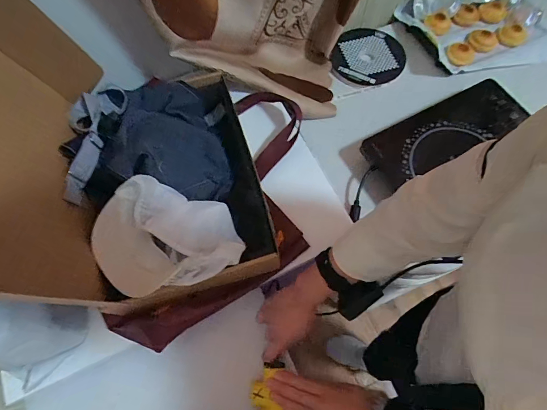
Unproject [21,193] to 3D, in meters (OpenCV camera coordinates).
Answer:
(-0.309, -0.014, 0.431)

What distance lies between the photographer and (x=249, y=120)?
26.48 inches

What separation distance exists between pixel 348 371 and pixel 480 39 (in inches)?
40.81

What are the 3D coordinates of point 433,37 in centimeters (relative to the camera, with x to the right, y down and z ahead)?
(38.3, -40.0, 82.8)

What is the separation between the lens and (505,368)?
0.245m

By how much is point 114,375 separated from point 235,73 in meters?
0.568

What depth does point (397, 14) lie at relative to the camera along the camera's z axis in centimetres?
84.1

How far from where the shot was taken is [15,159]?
1.425 ft

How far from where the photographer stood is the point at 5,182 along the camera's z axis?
418mm

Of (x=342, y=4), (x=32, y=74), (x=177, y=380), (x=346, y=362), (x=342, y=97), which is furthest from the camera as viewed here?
(x=346, y=362)

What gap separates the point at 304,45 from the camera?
0.793m

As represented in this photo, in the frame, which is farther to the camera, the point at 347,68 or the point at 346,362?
the point at 346,362

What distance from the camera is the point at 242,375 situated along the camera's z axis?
2.022 feet

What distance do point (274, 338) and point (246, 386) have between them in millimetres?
127

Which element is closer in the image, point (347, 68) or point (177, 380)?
point (177, 380)

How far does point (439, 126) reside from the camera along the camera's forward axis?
2.241ft

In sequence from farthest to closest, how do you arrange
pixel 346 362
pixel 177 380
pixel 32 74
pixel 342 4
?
pixel 346 362 > pixel 342 4 > pixel 177 380 > pixel 32 74

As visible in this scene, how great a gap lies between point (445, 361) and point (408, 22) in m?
0.771

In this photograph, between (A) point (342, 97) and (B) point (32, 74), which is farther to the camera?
(A) point (342, 97)

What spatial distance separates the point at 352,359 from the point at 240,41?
101.6cm

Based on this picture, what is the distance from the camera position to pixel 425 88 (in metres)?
0.786

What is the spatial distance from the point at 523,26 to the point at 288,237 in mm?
794

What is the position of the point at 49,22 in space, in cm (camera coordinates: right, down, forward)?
(-30.0, -24.5, 47.2)
